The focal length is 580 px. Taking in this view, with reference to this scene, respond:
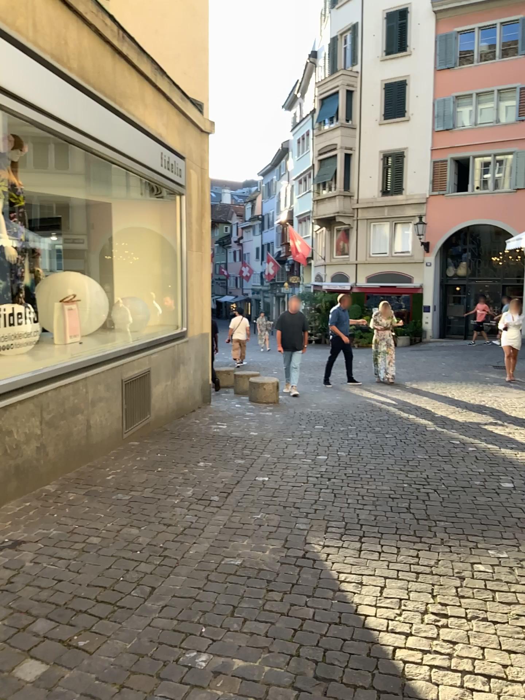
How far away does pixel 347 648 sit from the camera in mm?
2354

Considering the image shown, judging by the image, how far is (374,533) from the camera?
11.8 feet

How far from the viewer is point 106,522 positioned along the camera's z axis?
3.62 metres

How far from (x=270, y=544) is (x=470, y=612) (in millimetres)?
1168

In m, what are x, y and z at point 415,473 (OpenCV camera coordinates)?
(1.28, 1.09, 4.86)

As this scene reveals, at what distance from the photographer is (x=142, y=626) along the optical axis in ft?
8.11

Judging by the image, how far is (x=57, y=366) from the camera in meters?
4.46

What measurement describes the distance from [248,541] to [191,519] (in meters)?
0.50

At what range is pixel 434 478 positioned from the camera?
4.70 metres

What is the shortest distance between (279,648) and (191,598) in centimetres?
55

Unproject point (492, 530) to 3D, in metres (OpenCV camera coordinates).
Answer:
(1.45, 1.18, 3.67)

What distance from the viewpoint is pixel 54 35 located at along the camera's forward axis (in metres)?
4.34

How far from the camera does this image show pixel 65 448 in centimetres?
459

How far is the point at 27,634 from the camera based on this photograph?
234 centimetres

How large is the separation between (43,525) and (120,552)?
2.00 ft

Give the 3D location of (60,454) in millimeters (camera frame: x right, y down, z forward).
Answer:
(-1557, 864, 4520)
